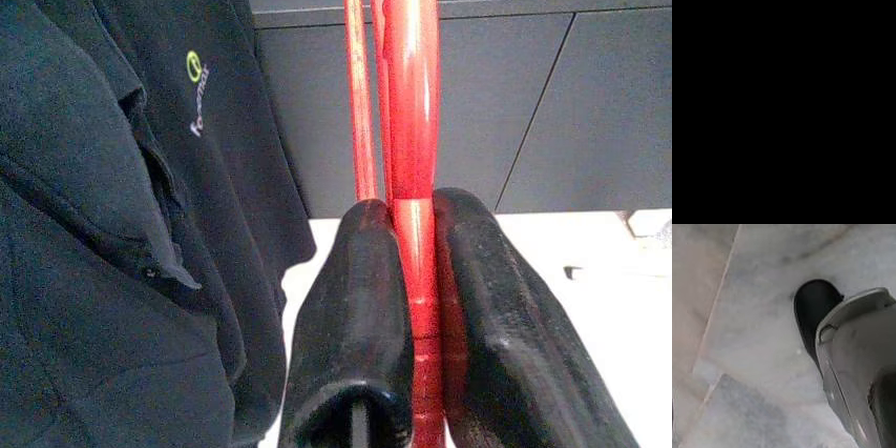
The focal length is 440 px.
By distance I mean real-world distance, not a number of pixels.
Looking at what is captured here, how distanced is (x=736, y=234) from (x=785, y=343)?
165mm

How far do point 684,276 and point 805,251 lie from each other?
6.77 inches

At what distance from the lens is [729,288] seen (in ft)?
2.010

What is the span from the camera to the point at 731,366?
0.626 metres

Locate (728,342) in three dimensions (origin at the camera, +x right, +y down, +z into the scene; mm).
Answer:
(-81, 10, 622)

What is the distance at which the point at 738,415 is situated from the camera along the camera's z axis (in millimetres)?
635

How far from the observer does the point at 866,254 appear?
0.606m

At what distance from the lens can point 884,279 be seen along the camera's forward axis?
61.0 centimetres

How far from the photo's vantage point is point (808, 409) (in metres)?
0.631

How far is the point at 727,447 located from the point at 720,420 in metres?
0.043

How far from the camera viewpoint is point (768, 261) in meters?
0.607

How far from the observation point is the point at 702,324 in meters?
0.619

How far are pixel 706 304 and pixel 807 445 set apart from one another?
9.95 inches

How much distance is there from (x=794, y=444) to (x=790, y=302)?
20.7 cm

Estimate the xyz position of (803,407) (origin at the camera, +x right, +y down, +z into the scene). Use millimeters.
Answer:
(27, 105, 631)

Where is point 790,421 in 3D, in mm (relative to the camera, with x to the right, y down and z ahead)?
(9, 126, 634)

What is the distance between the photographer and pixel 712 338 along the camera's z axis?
62.2 centimetres

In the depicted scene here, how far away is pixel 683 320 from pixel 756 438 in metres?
0.204
